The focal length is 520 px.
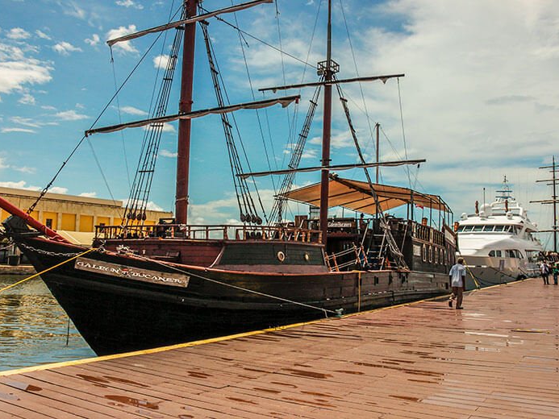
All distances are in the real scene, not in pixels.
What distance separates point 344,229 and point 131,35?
1087cm

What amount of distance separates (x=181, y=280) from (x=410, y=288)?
12930mm

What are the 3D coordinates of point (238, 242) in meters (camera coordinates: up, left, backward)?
(-0.80, 0.98, -12.31)

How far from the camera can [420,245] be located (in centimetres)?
2195

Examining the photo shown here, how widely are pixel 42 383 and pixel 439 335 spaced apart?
7.36 m

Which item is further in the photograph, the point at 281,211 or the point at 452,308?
the point at 281,211

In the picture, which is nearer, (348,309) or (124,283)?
(124,283)

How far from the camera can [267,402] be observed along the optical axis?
537 cm

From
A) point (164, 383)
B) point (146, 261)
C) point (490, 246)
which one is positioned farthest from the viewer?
point (490, 246)

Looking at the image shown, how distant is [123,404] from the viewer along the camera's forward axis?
5209 millimetres

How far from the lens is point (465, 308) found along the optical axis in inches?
640

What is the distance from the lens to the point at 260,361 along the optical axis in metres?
7.44

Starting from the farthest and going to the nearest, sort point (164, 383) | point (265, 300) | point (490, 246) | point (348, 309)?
point (490, 246) → point (348, 309) → point (265, 300) → point (164, 383)

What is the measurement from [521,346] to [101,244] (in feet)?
29.1

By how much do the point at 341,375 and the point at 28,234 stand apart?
22.8 ft

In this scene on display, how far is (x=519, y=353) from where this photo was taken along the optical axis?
8324 mm

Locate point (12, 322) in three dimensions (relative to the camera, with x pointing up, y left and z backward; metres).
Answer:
(-4.35, 10.25, -19.94)

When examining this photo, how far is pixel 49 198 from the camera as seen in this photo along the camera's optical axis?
174 ft

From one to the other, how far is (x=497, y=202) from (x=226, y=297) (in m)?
46.2

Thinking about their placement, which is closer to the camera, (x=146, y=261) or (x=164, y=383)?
(x=164, y=383)

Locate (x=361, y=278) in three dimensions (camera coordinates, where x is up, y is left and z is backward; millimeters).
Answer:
(-2174, -2592, -16201)

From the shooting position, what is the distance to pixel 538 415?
16.1ft

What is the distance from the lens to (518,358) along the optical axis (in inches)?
308
